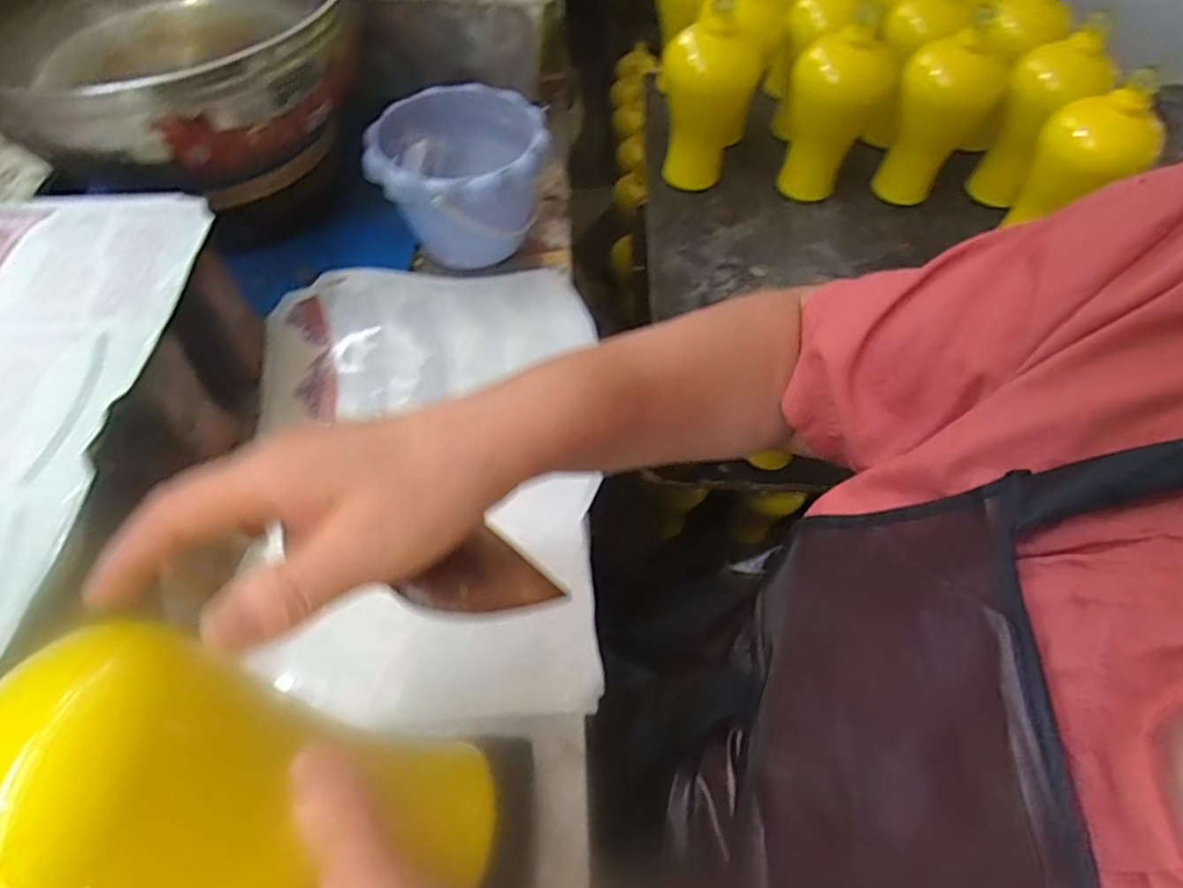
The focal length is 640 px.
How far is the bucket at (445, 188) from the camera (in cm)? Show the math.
Endpoints: (361, 156), (549, 154)
Physical span ~ 17.9 cm
Apparent span = sqrt((549 - 361)**2 + (156 - 154)**2) = 188 px
Distance from the camera = focal length * physical span / apparent span = 640 * 17.9 / 188 = 60.9 cm
